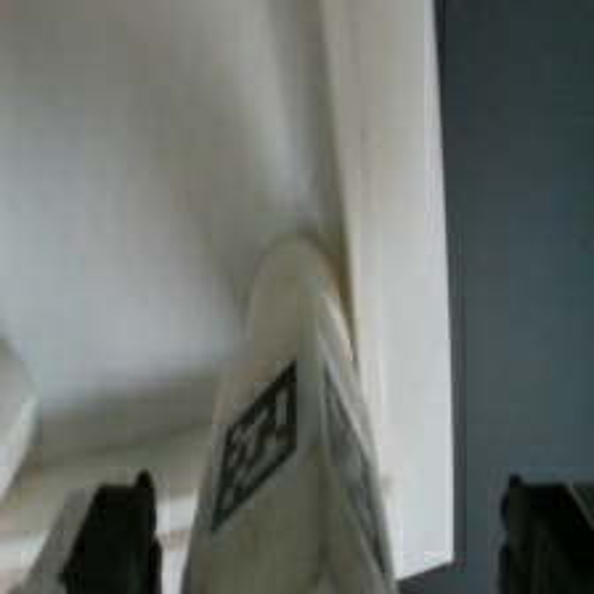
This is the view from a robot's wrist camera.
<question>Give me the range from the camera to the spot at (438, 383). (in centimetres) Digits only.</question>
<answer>13</answer>
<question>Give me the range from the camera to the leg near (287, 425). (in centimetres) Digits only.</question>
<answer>8</answer>
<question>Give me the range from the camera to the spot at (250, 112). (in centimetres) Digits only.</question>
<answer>14</answer>
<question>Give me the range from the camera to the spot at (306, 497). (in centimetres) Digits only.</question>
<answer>7</answer>
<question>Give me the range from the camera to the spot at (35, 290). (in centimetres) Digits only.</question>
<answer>15</answer>
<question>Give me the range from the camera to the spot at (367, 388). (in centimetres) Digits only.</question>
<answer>13</answer>
